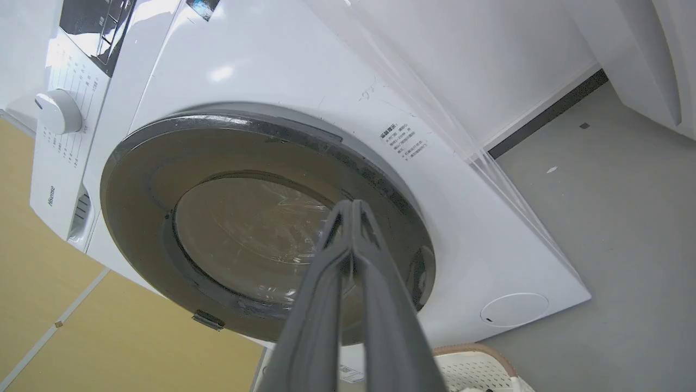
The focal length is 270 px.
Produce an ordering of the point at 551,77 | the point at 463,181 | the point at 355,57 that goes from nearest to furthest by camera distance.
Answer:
the point at 355,57 < the point at 463,181 < the point at 551,77

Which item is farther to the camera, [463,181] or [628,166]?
[628,166]

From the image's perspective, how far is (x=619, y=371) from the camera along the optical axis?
0.38 metres

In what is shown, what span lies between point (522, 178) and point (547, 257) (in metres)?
0.42

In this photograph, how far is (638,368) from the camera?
1.181 feet

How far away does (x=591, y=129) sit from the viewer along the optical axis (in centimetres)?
65.2

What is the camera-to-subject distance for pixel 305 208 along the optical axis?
0.43 m

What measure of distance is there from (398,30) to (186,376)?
129.3cm

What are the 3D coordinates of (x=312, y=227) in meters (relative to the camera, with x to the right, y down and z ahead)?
(-0.058, 0.059, 0.453)

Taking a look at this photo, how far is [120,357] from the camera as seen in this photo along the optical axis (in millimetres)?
816

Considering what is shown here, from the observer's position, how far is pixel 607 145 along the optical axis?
1.963 ft

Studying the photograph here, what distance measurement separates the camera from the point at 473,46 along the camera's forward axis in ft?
2.18

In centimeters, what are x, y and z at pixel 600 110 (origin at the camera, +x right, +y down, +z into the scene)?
(64.7, -21.0, 66.0)

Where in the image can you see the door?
[141,185]

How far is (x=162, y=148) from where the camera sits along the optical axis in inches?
11.66

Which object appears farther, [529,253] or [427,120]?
[529,253]

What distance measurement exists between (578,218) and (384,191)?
53.3 centimetres

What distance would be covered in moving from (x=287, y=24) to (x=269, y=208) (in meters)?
0.28
